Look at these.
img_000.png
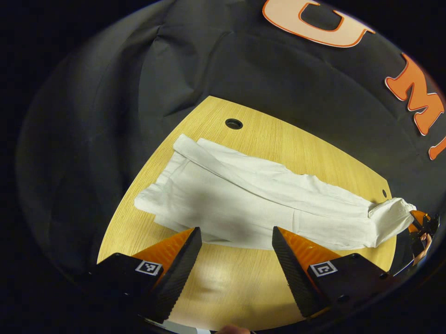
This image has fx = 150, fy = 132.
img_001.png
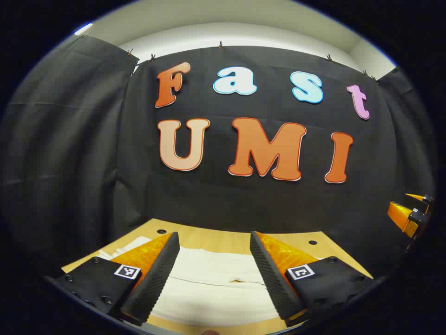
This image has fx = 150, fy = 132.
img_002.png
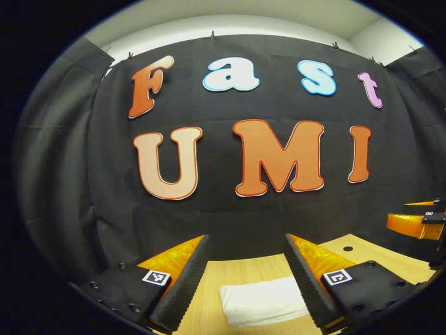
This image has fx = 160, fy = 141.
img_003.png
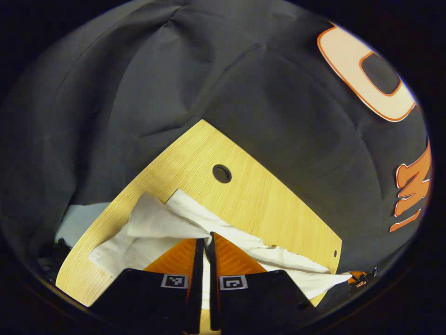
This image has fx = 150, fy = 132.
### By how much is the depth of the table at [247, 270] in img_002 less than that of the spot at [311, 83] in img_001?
21.3 centimetres.

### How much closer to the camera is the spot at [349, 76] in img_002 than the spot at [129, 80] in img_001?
38.1 centimetres.

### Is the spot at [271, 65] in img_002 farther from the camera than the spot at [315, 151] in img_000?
Yes.

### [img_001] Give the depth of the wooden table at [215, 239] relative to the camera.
76.8 centimetres.

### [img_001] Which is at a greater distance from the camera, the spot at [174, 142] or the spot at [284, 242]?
The spot at [174, 142].

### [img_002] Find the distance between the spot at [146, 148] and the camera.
42.2 centimetres.

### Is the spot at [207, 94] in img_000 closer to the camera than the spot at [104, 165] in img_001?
Yes.

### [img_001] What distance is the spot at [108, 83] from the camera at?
57.8 centimetres.

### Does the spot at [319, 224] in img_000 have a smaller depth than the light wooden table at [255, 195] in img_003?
Yes.

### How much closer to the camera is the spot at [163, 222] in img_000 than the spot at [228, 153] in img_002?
31.8 centimetres.

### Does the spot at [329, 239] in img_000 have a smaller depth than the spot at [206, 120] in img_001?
Yes.

